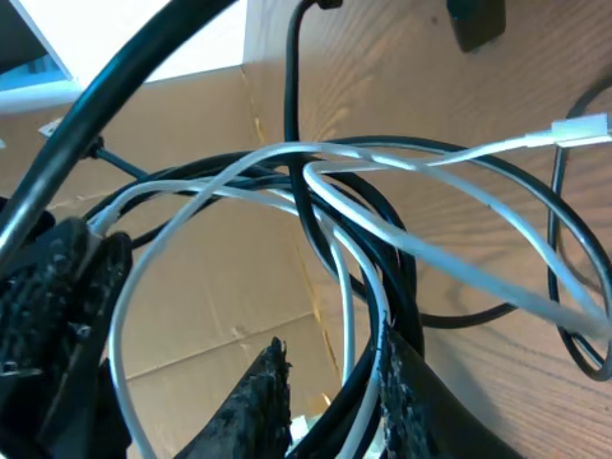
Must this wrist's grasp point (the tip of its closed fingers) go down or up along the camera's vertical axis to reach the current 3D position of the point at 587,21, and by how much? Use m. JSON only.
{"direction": "up", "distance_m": 0.127}

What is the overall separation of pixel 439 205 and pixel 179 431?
29.97 inches

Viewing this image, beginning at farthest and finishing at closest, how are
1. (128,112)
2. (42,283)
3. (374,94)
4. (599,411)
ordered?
(128,112)
(374,94)
(599,411)
(42,283)

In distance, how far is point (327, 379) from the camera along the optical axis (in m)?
0.917

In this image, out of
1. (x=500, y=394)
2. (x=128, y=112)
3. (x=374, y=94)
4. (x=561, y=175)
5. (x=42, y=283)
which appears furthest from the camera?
(x=128, y=112)

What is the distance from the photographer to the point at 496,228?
0.903ft

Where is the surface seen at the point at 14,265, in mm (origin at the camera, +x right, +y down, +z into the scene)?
(-73, 9, 105)

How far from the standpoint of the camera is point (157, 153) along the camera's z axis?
0.910 metres

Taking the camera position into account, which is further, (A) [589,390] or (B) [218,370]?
(B) [218,370]

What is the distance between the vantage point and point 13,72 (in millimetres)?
872

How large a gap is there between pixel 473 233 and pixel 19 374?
28.1 cm

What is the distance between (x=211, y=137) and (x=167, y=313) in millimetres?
396

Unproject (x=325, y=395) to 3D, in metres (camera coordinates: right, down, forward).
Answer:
(0.045, 0.367, 0.911)

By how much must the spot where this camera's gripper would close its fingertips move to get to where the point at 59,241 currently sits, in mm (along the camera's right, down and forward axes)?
(-63, -31, 8)

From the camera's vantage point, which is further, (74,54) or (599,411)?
(74,54)

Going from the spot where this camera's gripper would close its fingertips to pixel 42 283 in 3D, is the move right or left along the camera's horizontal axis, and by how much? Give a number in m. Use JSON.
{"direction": "left", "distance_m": 0.064}

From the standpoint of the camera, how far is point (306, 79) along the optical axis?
562 mm

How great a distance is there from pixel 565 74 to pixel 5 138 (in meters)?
1.005

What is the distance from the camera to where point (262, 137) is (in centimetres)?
96.2

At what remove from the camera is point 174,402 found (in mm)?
851

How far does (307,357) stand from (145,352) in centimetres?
33.9

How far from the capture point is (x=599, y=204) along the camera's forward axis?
197 mm

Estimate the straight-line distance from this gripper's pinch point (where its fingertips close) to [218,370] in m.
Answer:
0.844

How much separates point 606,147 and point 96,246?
0.212 m

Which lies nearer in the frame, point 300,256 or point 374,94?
point 374,94

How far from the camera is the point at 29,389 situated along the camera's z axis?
10.3cm

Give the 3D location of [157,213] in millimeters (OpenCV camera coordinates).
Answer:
(-311, -34, 876)
